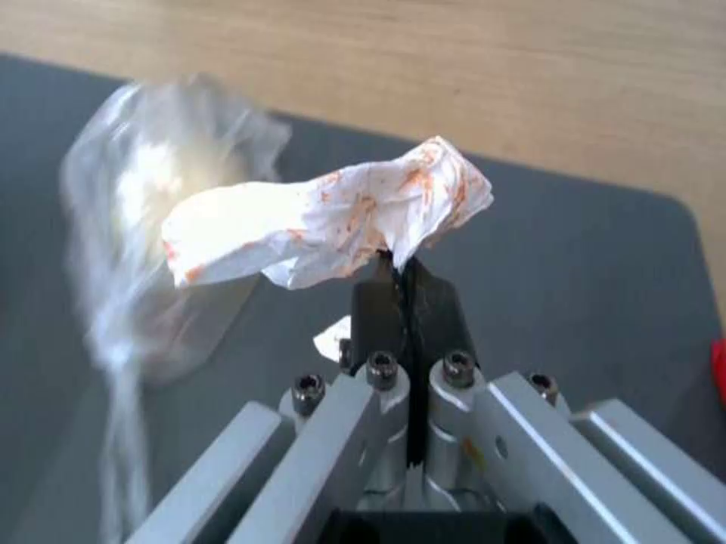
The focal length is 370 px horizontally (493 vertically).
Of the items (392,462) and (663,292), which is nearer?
(392,462)

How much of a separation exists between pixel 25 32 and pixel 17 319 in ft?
0.72

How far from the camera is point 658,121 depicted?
0.29m

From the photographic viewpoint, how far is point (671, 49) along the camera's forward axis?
0.33 metres

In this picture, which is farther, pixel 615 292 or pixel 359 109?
pixel 359 109

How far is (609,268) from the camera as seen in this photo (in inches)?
9.08

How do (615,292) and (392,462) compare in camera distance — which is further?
(615,292)

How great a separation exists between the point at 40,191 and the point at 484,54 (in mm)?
343

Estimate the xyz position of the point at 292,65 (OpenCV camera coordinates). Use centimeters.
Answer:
(-5.9, -12.6, 29.8)

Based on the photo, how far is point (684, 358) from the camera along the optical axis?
0.21 meters

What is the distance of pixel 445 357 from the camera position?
0.10 metres

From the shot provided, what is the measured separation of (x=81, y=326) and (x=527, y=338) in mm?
247

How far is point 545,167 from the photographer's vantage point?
0.866 feet

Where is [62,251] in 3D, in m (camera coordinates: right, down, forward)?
(-0.186, -0.009, 0.225)

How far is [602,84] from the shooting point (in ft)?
1.00

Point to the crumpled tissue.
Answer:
[325, 219]

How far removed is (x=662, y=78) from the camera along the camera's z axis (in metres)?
0.31

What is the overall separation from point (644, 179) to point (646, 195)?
14 mm
